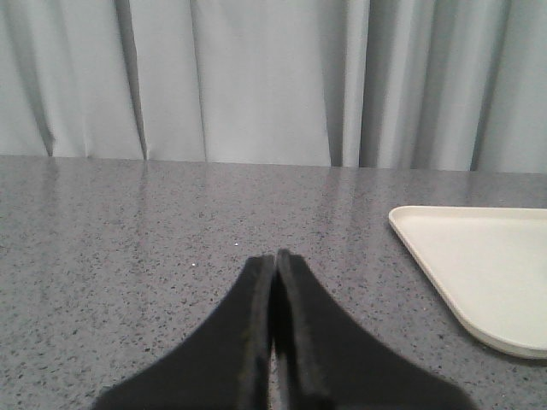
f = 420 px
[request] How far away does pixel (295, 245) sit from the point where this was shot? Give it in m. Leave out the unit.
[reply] 0.374
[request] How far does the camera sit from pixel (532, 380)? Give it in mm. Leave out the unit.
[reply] 228
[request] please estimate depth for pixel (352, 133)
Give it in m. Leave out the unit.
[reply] 0.626
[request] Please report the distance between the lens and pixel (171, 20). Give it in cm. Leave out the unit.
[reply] 55.6
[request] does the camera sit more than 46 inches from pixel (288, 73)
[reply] No.
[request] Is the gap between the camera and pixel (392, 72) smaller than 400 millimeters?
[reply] No.
